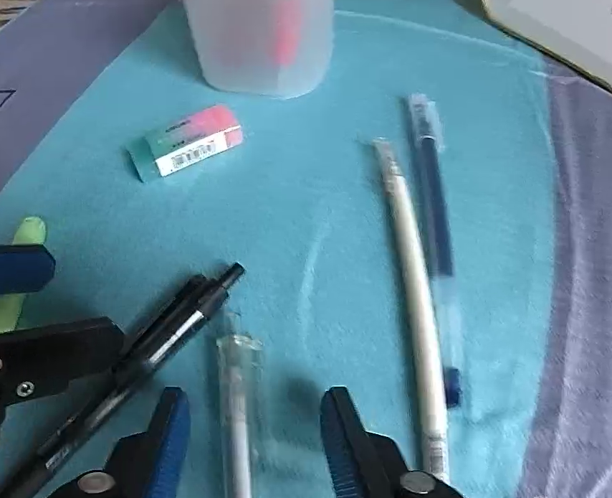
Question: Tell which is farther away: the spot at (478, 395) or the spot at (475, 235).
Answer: The spot at (475, 235) is further away.

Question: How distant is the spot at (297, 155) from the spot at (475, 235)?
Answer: I get 3.1 inches.

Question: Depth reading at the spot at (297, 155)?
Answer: That's 7.3 inches.

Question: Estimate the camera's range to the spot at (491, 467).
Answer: Approximately 4.6 inches.

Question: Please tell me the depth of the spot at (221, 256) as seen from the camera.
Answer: About 6.2 inches.

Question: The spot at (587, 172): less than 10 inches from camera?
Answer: yes

